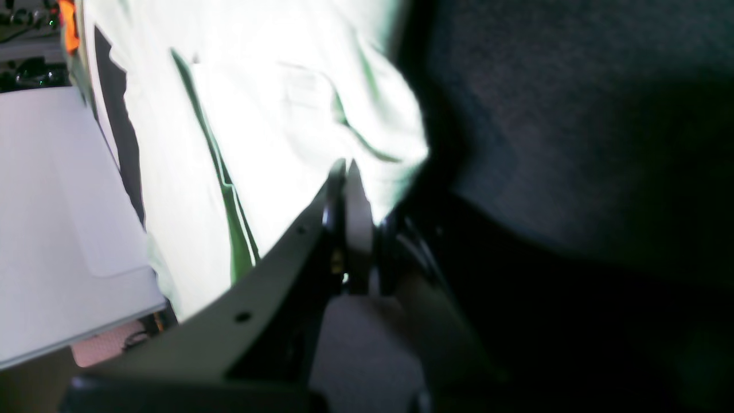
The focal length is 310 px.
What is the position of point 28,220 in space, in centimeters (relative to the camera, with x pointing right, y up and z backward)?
(-70.2, -2.8, -64.0)

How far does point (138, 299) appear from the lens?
65.0 centimetres

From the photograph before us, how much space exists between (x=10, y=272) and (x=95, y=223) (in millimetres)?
156

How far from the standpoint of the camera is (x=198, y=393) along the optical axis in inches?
1.53

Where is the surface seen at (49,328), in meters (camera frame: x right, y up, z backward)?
(-0.581, -0.223, -0.564)

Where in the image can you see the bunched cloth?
(275,115)

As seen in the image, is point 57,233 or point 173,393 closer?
point 173,393

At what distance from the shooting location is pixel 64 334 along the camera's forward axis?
57.1 cm

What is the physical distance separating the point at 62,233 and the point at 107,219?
79 millimetres

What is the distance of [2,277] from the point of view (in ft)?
1.890

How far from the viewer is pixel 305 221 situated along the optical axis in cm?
8.8

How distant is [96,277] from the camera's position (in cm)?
63.6

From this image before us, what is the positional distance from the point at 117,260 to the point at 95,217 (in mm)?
115

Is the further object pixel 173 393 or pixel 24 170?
pixel 24 170

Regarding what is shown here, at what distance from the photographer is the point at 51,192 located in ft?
2.243

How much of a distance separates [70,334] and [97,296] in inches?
2.97

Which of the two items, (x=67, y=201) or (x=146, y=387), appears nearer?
(x=146, y=387)

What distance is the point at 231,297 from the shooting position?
6.3 centimetres
